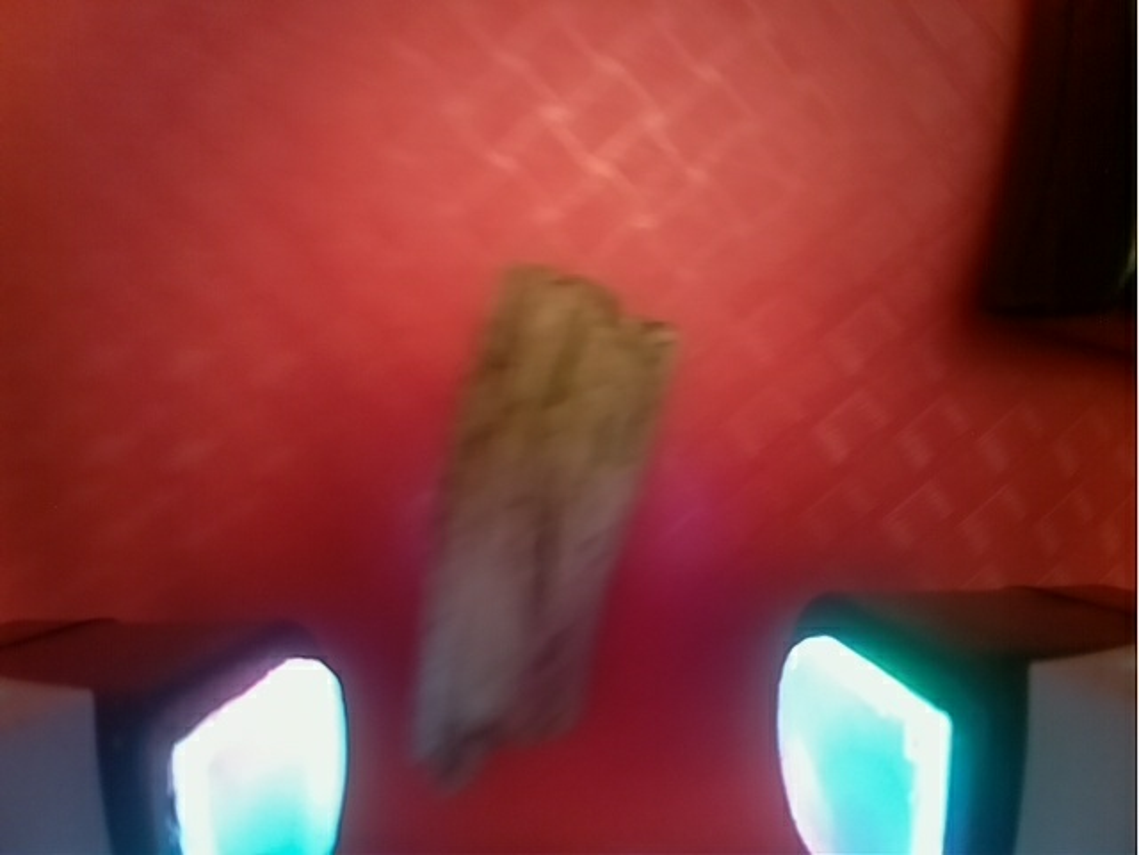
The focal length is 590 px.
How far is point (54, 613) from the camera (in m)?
0.08
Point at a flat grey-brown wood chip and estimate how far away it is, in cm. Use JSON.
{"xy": [536, 533], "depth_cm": 7.3}
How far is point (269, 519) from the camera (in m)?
0.07
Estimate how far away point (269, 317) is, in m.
0.07
